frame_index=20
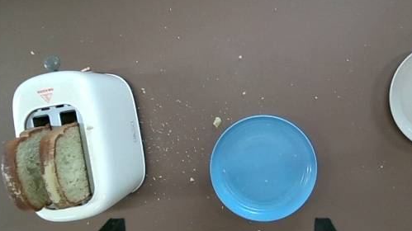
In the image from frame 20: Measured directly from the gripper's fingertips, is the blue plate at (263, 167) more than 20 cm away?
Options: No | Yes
Yes
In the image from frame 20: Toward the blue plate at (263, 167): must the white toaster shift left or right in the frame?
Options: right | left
right
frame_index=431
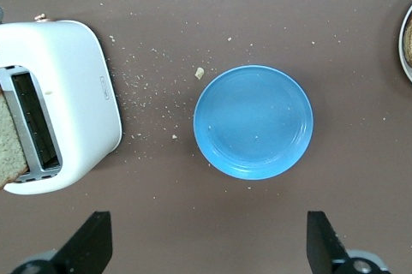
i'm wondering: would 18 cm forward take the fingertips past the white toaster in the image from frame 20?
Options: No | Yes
No
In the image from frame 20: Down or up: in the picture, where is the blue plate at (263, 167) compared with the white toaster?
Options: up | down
down
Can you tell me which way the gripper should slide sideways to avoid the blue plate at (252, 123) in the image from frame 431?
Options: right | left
left
